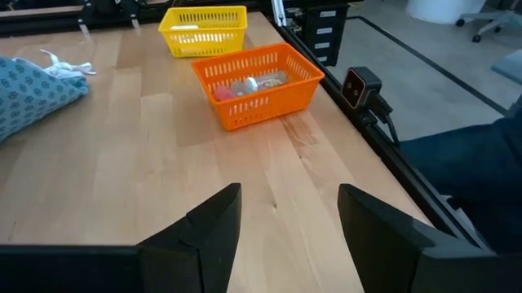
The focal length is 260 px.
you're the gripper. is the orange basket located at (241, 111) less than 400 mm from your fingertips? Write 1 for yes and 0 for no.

1

